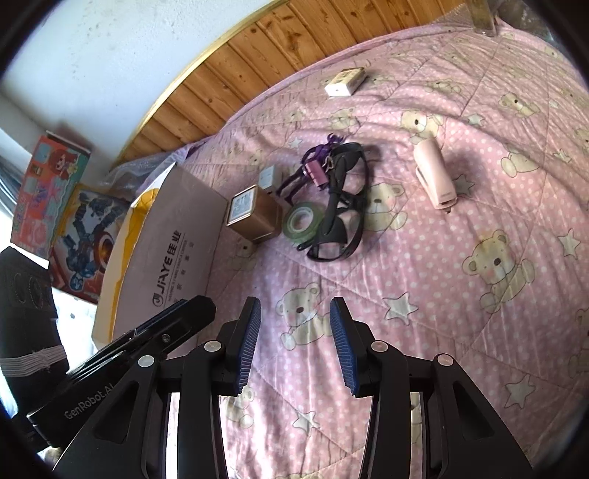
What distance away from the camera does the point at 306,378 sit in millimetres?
177

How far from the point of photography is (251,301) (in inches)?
4.50

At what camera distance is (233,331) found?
0.090 metres

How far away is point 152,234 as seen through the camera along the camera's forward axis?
0.252 metres

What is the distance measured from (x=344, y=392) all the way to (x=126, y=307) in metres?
0.244

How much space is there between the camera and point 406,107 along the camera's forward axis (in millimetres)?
233

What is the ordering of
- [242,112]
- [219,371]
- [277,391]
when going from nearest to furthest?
[219,371], [277,391], [242,112]

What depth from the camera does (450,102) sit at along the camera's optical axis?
0.200m

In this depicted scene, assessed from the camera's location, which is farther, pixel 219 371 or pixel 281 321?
pixel 281 321

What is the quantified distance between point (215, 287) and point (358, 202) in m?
0.220

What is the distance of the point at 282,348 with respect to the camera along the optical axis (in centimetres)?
20.4

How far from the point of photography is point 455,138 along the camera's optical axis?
177 mm

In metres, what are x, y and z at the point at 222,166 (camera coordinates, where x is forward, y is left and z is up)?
(0.477, 0.155, 0.176)

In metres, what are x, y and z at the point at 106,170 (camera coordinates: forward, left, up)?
(0.760, 0.865, 0.344)

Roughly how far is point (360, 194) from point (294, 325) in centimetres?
14.8

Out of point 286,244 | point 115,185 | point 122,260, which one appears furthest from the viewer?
point 115,185

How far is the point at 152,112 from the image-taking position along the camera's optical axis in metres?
0.555

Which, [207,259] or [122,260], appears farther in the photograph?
[122,260]

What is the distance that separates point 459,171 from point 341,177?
0.416 feet

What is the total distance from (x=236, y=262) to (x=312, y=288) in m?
0.127

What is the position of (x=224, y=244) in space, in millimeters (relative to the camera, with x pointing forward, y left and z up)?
(336, 103, -1)

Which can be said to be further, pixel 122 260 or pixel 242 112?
pixel 242 112

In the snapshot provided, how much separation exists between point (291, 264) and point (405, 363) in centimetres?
18.3
